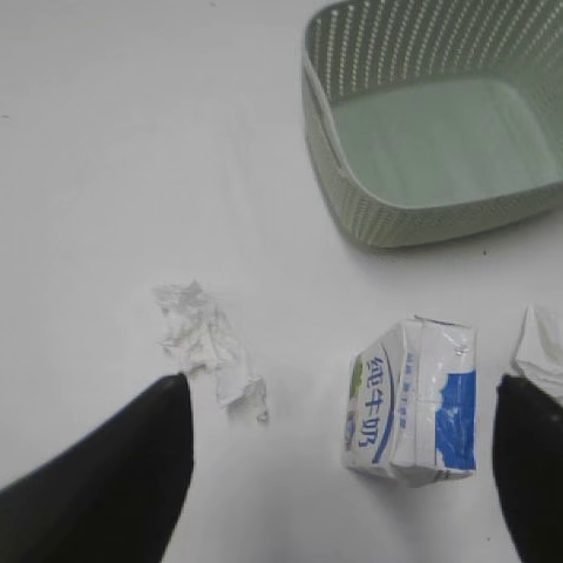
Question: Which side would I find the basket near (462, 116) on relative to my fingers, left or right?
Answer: Right

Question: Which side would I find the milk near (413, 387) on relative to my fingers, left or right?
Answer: Right

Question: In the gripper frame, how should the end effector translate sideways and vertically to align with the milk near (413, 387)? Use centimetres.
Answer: Right by 3.3 cm, down by 6.9 cm

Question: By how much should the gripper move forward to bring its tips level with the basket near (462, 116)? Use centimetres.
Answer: 35.2 cm

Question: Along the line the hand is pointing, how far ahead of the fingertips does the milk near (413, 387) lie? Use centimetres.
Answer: 12.1 cm

